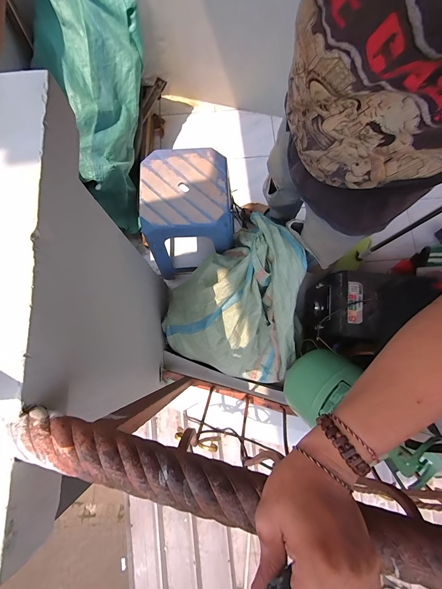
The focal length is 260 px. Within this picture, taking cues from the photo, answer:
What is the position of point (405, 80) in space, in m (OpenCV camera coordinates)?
(0.148, -0.173, 0.210)

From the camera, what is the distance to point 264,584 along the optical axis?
20.3 centimetres

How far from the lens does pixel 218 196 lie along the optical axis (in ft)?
2.672

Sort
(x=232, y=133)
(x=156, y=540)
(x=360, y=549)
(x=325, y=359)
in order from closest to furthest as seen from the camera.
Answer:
(x=360, y=549), (x=325, y=359), (x=232, y=133), (x=156, y=540)

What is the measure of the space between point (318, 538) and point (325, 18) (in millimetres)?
386

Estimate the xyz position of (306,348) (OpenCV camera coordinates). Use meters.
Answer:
(0.333, 0.209, 1.018)

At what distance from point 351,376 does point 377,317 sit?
9.50 inches

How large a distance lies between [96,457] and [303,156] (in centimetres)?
48.1

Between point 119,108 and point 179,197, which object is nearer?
point 179,197

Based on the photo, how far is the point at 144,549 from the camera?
2.041 metres

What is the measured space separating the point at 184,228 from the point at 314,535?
0.751m

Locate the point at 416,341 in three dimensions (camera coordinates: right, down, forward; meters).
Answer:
(0.175, 0.042, 0.233)

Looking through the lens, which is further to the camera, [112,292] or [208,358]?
[208,358]

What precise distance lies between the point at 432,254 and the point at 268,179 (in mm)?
790

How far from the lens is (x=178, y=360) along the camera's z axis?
3.446 feet

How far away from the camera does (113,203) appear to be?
44.39 inches

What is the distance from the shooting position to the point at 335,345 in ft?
3.372

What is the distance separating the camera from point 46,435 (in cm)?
24.8

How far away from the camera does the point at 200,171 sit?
2.740 feet

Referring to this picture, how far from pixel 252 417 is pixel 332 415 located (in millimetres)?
879

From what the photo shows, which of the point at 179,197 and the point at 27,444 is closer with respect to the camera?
the point at 27,444

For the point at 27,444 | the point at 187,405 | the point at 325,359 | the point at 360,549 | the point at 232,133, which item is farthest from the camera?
the point at 232,133

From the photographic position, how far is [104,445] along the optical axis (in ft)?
0.809
